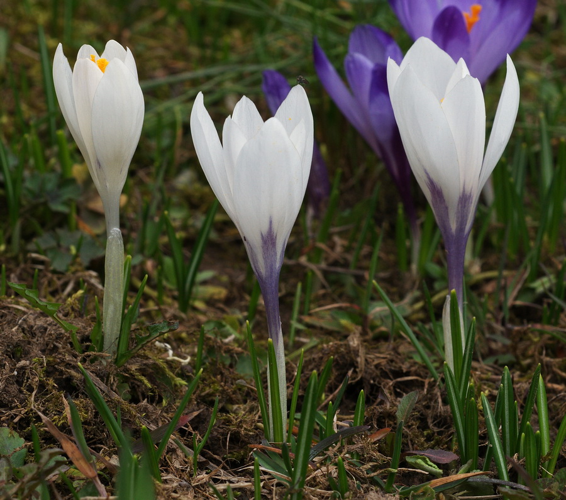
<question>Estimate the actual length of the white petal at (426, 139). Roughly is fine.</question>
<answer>44 mm</answer>
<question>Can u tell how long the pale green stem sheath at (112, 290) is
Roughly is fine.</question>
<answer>36 mm</answer>
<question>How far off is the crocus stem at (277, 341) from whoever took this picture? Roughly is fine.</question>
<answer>273 mm</answer>
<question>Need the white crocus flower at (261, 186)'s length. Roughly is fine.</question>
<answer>85 mm</answer>
